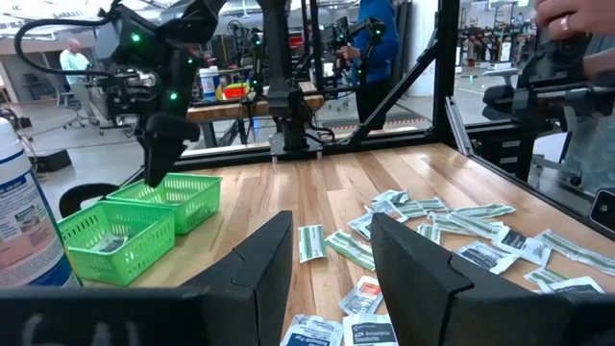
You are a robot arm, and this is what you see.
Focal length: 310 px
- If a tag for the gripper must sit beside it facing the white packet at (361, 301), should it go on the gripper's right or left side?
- Right
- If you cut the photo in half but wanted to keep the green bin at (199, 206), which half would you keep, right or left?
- Left
